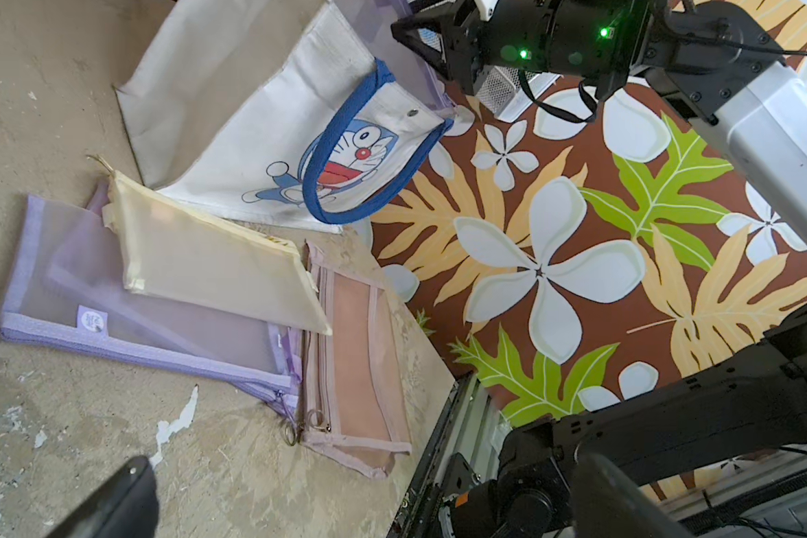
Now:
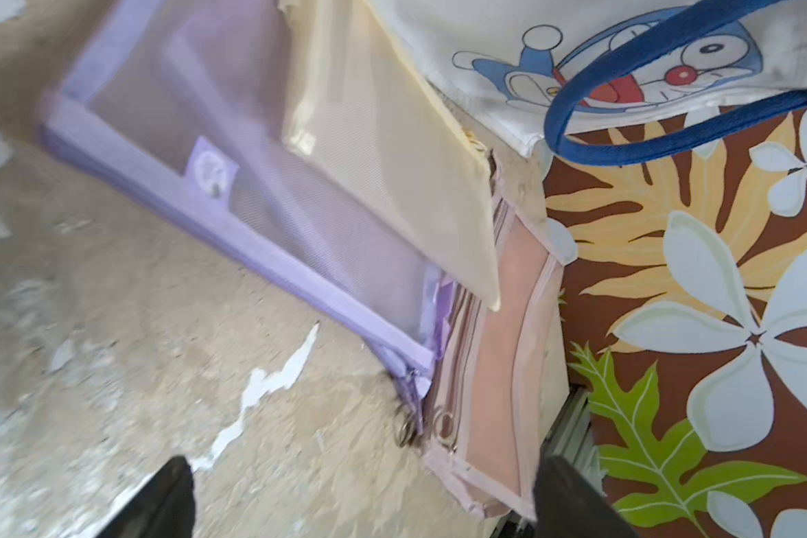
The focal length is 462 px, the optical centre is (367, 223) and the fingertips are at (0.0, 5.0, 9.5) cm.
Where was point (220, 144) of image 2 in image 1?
[92, 306]
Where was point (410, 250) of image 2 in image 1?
[251, 321]
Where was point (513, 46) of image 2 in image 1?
[267, 179]
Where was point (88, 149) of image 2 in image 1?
[24, 330]
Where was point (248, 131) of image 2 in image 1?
[108, 293]
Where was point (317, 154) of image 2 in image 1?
[150, 288]
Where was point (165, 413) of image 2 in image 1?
[108, 456]
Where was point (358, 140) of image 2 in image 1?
[181, 271]
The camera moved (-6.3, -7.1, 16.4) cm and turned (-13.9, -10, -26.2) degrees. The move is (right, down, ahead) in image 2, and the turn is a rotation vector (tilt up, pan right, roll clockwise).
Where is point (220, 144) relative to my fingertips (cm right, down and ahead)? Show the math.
In image 1: (92, 306)
Lens distortion: small, but non-square pixels can throw off triangulation
Depth ~ 18.0 cm
Right of the camera ~ -5.7 cm
Down from the camera ~ -2.9 cm
Offset = (right, down, depth) - fingertips = (-5.7, -2.9, 18.0) - (0.0, 5.0, 9.5) = (-5.7, -7.9, 8.5) cm
Would the fingertips close on that exact spot? no
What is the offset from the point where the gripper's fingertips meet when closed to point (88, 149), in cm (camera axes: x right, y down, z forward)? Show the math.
In image 1: (24, 330)
Lens distortion: small, but non-square pixels can throw off triangulation
Depth ~ 12.8 cm
Right of the camera ~ -7.7 cm
Down from the camera ~ -1.9 cm
Offset = (right, down, depth) - fingertips = (-7.7, -1.9, 12.8) - (0.0, 5.0, 9.5) = (-7.7, -6.9, 3.3) cm
Would the fingertips close on that exact spot? no
